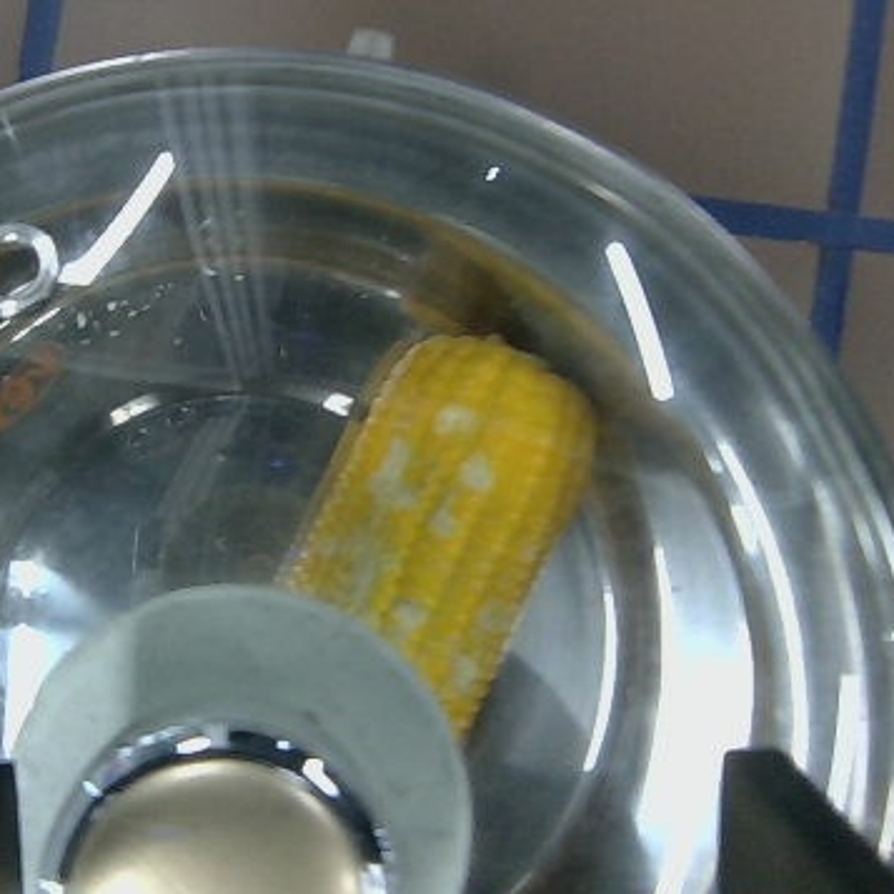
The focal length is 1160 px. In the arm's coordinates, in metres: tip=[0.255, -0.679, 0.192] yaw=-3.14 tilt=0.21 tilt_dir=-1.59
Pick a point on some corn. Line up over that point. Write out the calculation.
Corn: at (452, 492)
Spot straight below the gripper: (361, 779)
Gap right in the picture ≈ 0.025 m
Gap up in the picture ≈ 0.038 m
Picture right, in the arm's axes = (cos(yaw), sin(yaw)) = (cos(-3.14), sin(-3.14)) = (-1.000, -0.002)
Picture up, in the arm's axes = (-sin(yaw), cos(yaw)) = (0.002, -1.000)
Move = gap right * picture right + gap up * picture up = 0.025 * (-1.000, -0.002) + 0.038 * (0.002, -1.000) = (-0.025, -0.038) m
Goal = tip + move = (0.255, -0.679) + (-0.025, -0.038) = (0.230, -0.717) m
Distance to move = sqrt((-0.025)^2 + (-0.038)^2) = 0.045 m
Already lined up (within 0.02 m)? 0.045 >= 0.02, so no
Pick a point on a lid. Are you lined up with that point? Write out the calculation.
Lid: at (46, 374)
Spot straight below the gripper: (361, 779)
Gap right in the picture ≈ -0.066 m
Gap up in the picture ≈ 0.068 m
Picture right, in the arm's axes = (cos(yaw), sin(yaw)) = (cos(-3.14), sin(-3.14)) = (-1.000, -0.002)
Picture up, in the arm's axes = (-sin(yaw), cos(yaw)) = (0.002, -1.000)
Move = gap right * picture right + gap up * picture up = -0.066 * (-1.000, -0.002) + 0.068 * (0.002, -1.000) = (0.066, -0.068) m
Goal = tip + move = (0.255, -0.679) + (0.066, -0.068) = (0.321, -0.747) m
Distance to move = sqrt(0.066^2 + (-0.068)^2) = 0.095 m
Lined up (within 0.02 m)? 0.095 >= 0.02, so no
